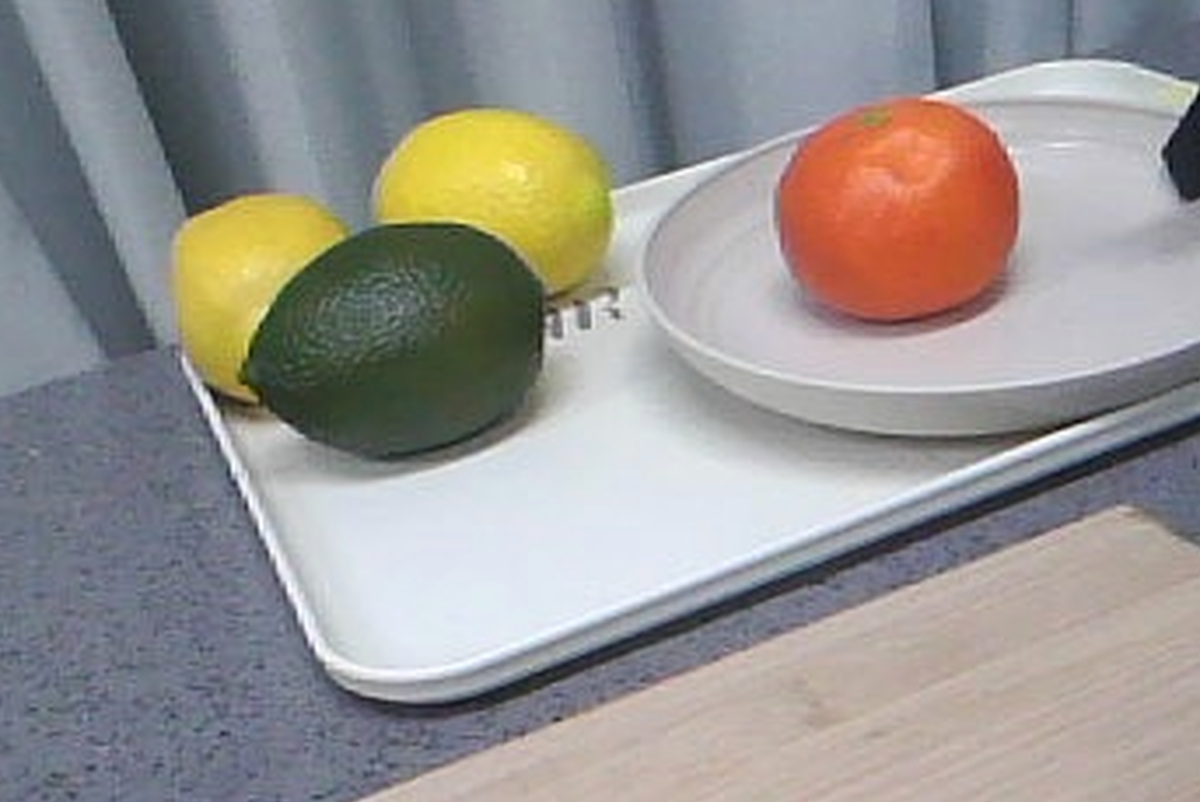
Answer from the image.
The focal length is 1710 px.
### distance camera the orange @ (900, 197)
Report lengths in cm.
48.3 cm

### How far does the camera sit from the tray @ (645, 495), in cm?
46.5 cm

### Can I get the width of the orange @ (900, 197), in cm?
7.0 cm

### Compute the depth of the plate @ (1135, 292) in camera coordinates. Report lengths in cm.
52.3 cm

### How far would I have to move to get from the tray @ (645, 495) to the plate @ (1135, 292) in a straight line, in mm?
170 mm

